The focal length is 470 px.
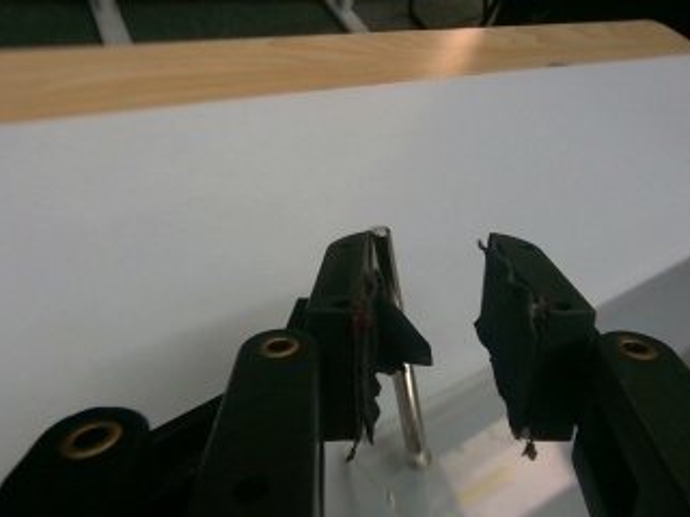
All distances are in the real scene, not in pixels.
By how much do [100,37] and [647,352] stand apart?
1.59 meters

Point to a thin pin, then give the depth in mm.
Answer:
[410, 412], 115 mm

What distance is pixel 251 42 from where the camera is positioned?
0.31 m

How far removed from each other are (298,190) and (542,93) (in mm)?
199

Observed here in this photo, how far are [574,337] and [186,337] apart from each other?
0.398 feet

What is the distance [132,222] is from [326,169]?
3.31 inches

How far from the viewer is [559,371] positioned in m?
0.07

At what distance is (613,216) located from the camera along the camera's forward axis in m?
0.23

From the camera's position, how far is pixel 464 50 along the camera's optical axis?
365 millimetres

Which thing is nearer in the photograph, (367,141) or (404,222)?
(404,222)

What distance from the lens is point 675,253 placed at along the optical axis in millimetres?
223

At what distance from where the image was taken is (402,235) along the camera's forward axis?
7.83 inches

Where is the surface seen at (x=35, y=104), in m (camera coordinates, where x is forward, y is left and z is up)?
(0.240, 0.149, 0.075)

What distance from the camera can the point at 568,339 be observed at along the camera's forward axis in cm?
7.2

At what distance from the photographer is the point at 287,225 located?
0.630ft

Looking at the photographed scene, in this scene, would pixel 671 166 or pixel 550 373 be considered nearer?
pixel 550 373

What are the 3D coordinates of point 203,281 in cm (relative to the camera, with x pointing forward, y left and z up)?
(16.9, 4.9, -0.8)

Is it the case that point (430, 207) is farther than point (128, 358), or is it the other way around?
point (430, 207)
